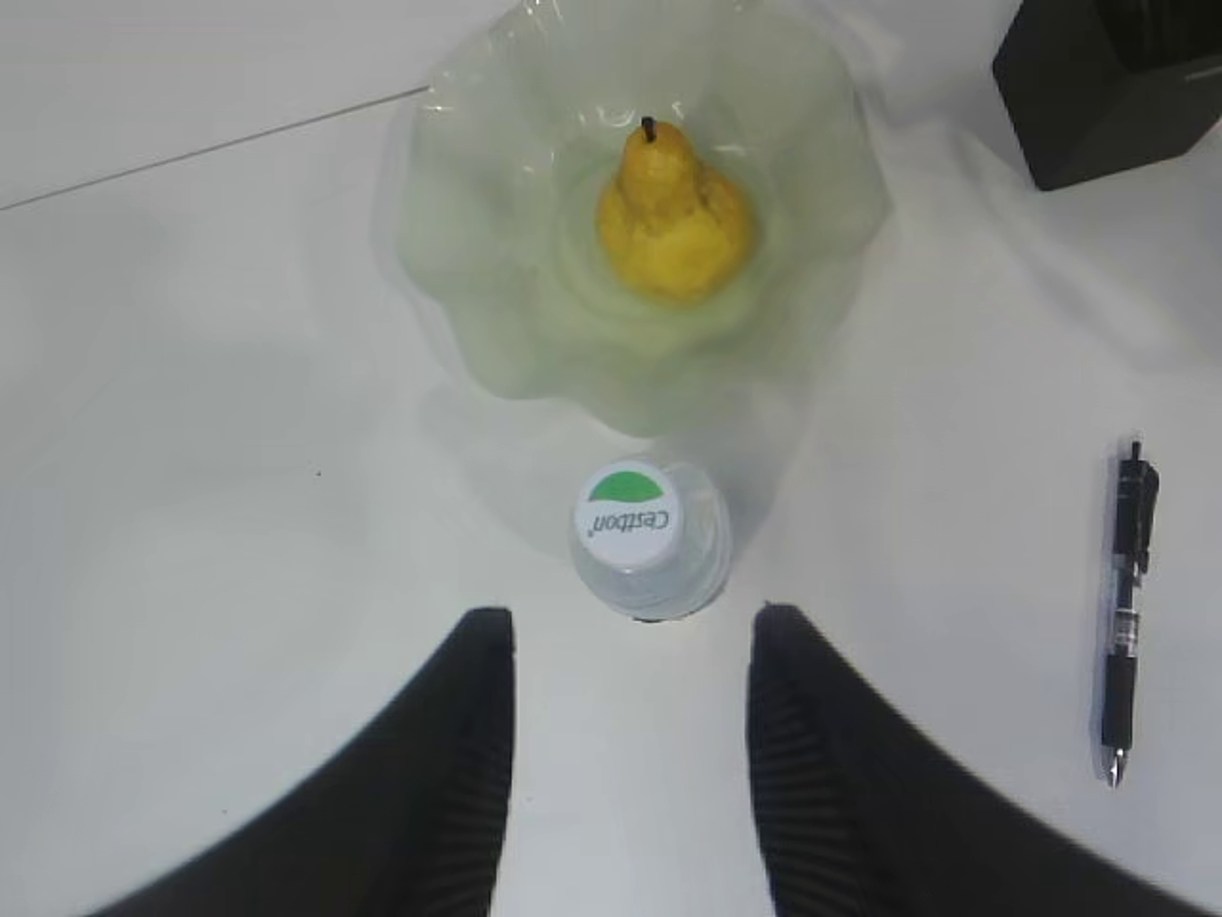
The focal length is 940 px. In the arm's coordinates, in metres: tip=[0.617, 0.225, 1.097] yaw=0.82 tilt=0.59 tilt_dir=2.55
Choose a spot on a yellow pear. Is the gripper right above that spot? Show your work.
Yellow pear: pixel (676, 224)
Spot straight below the gripper: (690, 646)
Gap right in the picture ≈ -0.003 m
Gap up in the picture ≈ 0.178 m
Picture right, in the arm's axes = (cos(yaw), sin(yaw)) = (cos(0.82), sin(0.82)) = (0.682, 0.731)
Picture up, in the arm's axes = (-sin(yaw), cos(yaw)) = (-0.731, 0.682)
Move = gap right × picture right + gap up × picture up = -0.003 × (0.682, 0.731) + 0.178 × (-0.731, 0.682) = (-0.132, 0.119) m
Goal = tip + move = (0.617, 0.225) + (-0.132, 0.119) = (0.485, 0.344) m
Length of the move = √((-0.132)² + 0.119²) = 0.178 m
Lined up (within 0.02 m)? 0.178 ≥ 0.02, so no
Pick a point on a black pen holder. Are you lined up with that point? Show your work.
Black pen holder: pixel (1110, 85)
Spot straight below the gripper: (690, 646)
Gap right in the picture ≈ 0.167 m
Gap up in the picture ≈ 0.217 m
Picture right, in the arm's axes = (cos(yaw), sin(yaw)) = (cos(0.82), sin(0.82)) = (0.682, 0.731)
Picture up, in the arm's axes = (-sin(yaw), cos(yaw)) = (-0.731, 0.682)
Move = gap right × picture right + gap up × picture up = 0.167 × (0.682, 0.731) + 0.217 × (-0.731, 0.682) = (-0.045, 0.270) m
Goal = tip + move = (0.617, 0.225) + (-0.045, 0.270) = (0.572, 0.495) m
Length of the move = √((-0.045)² + 0.270²) = 0.274 m
Lined up (within 0.02 m)? 0.274 ≥ 0.02, so no
